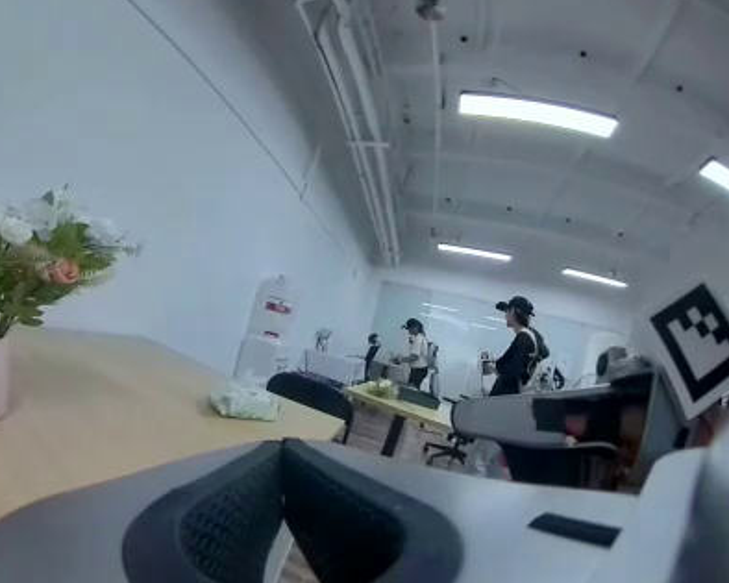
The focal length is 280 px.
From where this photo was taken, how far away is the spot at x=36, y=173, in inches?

I'd estimate 18.0 in.

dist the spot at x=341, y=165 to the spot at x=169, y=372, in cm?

They're about 307.4 cm apart.

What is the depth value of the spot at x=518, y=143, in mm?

Roughly 3186 mm.

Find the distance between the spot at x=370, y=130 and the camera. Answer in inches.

87.9 in from the camera.

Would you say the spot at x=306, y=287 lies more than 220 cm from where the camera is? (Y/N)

Y

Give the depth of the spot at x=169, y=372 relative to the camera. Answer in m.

It's about 0.675 m away.

